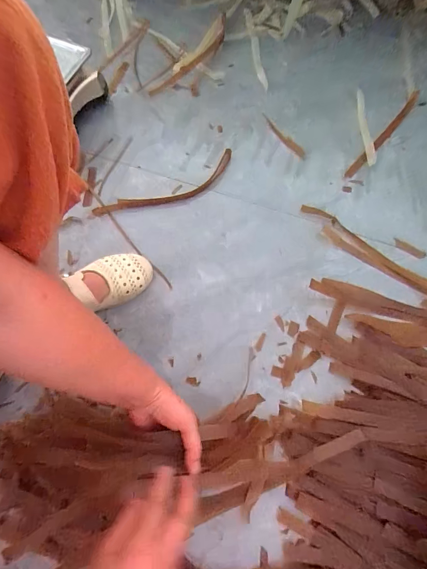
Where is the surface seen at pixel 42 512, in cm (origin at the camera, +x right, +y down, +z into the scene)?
(-23.8, 31.8, 45.0)

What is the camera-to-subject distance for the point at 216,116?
69.5 cm

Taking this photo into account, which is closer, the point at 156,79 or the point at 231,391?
the point at 231,391

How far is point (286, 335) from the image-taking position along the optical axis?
556 millimetres

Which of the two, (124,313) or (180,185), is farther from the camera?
(180,185)

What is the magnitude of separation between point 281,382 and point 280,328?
89 millimetres

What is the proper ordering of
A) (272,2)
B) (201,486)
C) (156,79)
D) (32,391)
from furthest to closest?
(272,2) → (156,79) → (32,391) → (201,486)

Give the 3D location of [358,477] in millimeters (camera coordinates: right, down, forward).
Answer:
(207, 276, 461)

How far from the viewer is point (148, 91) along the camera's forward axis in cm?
76.5

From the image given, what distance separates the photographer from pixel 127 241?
2.017ft

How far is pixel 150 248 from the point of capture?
0.61 m

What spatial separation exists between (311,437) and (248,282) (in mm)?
268

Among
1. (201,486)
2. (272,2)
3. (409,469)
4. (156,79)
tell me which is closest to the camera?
(201,486)

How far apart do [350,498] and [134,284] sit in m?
0.46

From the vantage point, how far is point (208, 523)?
1.508 feet

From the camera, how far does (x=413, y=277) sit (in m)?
0.59

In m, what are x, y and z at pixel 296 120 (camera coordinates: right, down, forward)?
(0.189, -0.371, 0.731)

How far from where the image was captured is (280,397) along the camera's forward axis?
20.36 inches

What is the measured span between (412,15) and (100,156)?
86.6cm

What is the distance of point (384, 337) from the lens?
1.792 feet

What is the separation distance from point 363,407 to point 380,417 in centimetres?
2.6

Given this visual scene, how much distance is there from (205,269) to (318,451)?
1.124 feet

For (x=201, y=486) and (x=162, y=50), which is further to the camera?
(x=162, y=50)
